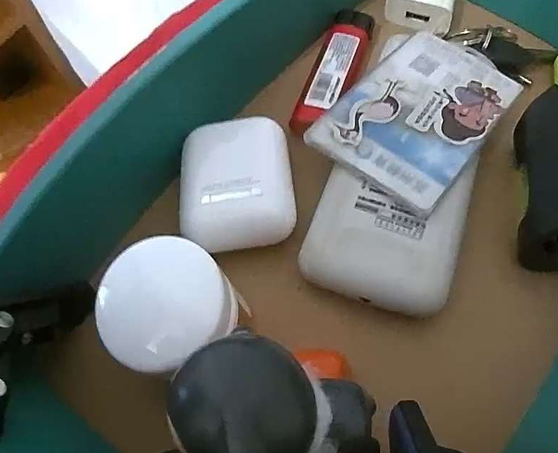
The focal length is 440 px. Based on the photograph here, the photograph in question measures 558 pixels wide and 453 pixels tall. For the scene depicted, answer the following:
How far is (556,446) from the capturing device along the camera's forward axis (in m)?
0.089

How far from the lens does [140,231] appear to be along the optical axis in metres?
0.182

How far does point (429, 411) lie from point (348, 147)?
10.2cm

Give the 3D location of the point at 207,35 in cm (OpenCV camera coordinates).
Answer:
(-2.9, -7.6, 16.2)

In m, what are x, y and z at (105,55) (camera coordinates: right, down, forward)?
(-0.378, -0.384, 0.867)

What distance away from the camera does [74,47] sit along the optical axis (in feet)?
3.132

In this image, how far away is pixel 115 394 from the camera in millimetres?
154

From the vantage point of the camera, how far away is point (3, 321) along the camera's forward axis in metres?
0.118

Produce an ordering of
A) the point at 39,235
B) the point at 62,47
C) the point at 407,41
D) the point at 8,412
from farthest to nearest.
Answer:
the point at 62,47 → the point at 407,41 → the point at 39,235 → the point at 8,412

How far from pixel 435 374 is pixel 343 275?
0.162 feet

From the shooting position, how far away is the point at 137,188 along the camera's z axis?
6.89 inches

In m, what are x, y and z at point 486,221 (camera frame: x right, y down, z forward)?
(0.085, -0.004, 0.168)

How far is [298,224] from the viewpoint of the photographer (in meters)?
0.176

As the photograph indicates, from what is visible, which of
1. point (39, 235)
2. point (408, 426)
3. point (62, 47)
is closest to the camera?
point (408, 426)

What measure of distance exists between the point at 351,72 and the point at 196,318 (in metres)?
0.135

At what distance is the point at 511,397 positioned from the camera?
137 mm

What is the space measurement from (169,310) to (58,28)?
1.065 metres

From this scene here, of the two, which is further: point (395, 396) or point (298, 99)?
point (298, 99)

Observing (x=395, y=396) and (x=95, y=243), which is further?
(x=95, y=243)

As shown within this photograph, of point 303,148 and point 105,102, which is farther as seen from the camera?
point 303,148

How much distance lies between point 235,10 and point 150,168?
0.241ft

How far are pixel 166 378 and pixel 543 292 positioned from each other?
0.472 feet

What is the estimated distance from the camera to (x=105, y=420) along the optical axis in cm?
15.0
